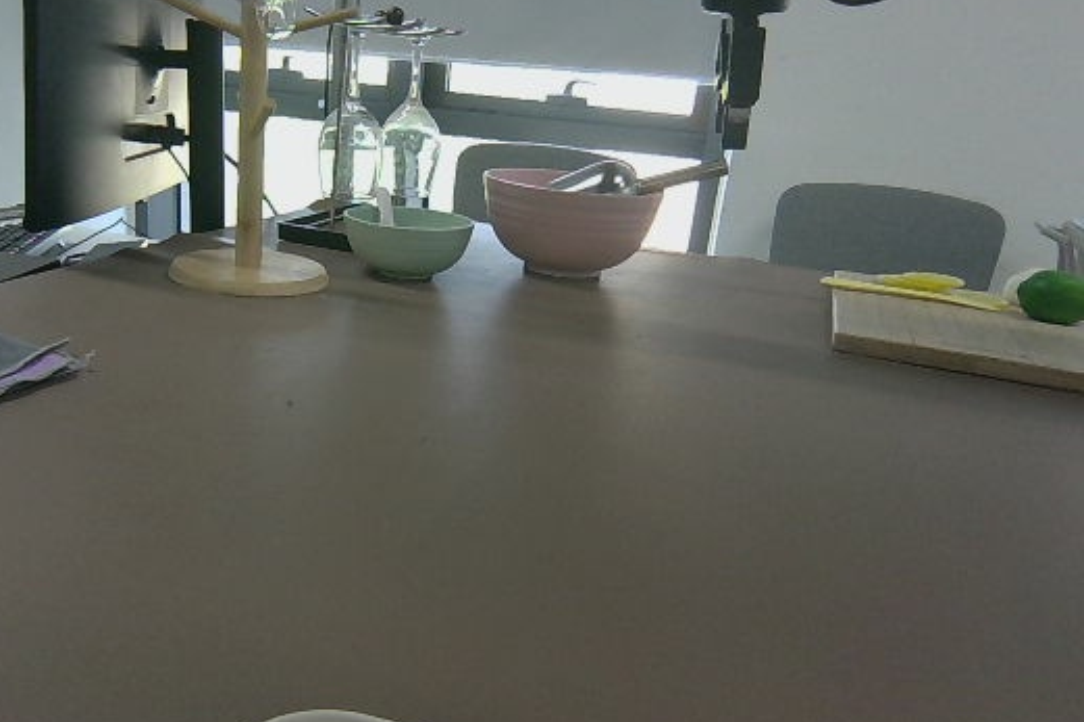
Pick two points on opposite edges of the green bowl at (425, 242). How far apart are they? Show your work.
Real size: about 11.7 cm
Opposite edges: (348, 239), (464, 248)
Size in the image = sqrt((464 - 348)^2 + (248 - 239)^2) = 116 px
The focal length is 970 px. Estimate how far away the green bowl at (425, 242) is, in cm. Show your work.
Distance from the camera = focal length * real size / size in the image = 970 * 11.7 / 116 = 97.8 cm
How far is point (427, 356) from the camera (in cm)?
73.0
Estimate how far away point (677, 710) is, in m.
0.35
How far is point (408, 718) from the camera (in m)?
0.33
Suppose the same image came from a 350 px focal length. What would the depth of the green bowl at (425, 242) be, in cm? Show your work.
Distance from the camera = focal length * real size / size in the image = 350 * 11.7 / 116 = 35.3 cm
